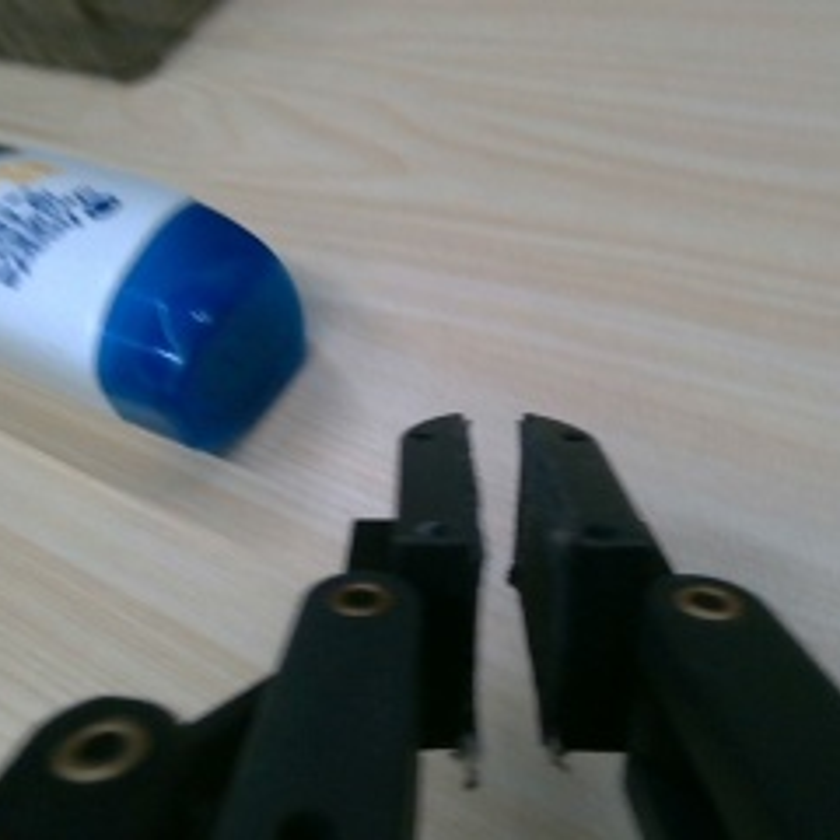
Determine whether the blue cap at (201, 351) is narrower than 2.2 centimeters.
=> no
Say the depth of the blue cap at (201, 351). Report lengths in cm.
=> 14.4 centimeters
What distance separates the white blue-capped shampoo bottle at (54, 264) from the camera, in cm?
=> 15.5 centimeters
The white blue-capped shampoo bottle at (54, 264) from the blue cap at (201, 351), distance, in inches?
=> 1.6 inches
